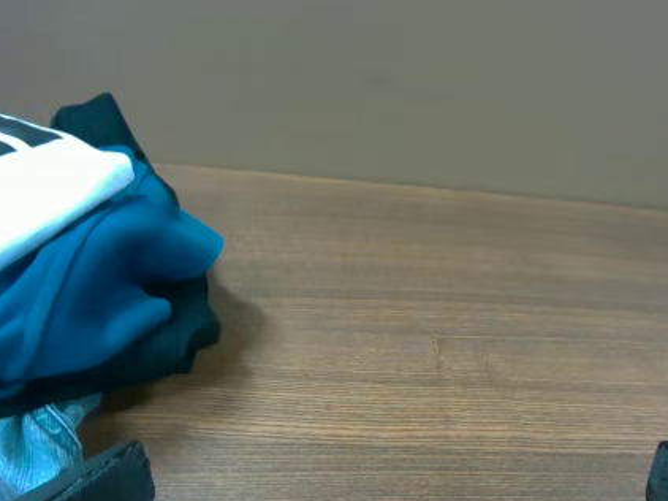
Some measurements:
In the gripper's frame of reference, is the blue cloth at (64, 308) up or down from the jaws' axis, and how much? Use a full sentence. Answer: For the arm to point straight at the blue cloth at (64, 308), its up/down shift in the gripper frame is 4.1 cm down.
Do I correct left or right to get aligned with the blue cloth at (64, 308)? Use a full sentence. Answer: For alignment with the blue cloth at (64, 308), the direction of travel is left.
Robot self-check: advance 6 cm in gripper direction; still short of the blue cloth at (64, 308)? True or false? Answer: true
